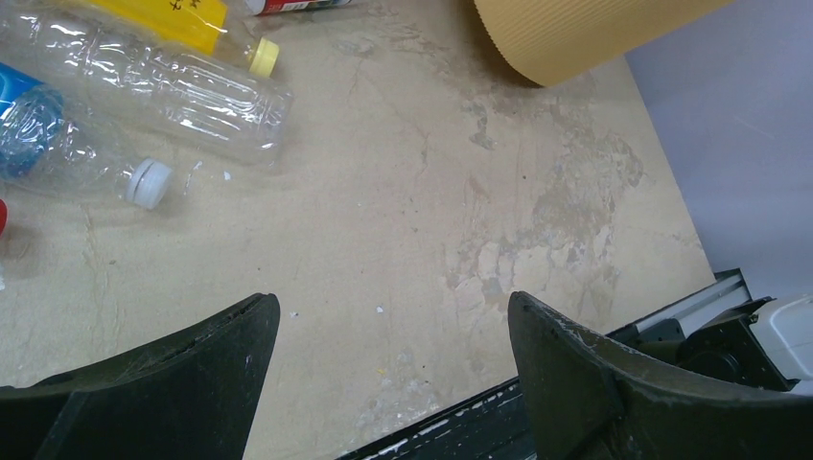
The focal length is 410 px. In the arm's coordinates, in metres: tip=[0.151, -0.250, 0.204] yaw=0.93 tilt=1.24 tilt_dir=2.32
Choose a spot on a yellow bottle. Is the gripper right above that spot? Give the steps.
Yellow bottle: pixel (196, 23)
Going straight down, the gripper lands at: (283, 344)
Gap right in the image ≈ -0.097 m
Gap up in the image ≈ 0.219 m
Image right, in the arm's axes = (cos(yaw), sin(yaw)) = (cos(0.93), sin(0.93)) = (0.598, 0.802)
Image up, in the arm's axes = (-sin(yaw), cos(yaw)) = (-0.802, 0.598)
Move = gap right × image right + gap up × image up = -0.097 × (0.598, 0.802) + 0.219 × (-0.802, 0.598) = (-0.234, 0.053) m
New position = tip + move = (0.151, -0.250) + (-0.234, 0.053) = (-0.083, -0.197) m
Distance to move = √((-0.234)² + 0.053²) = 0.240 m
Lined up (within 0.02 m)? 0.240 ≥ 0.02, so no
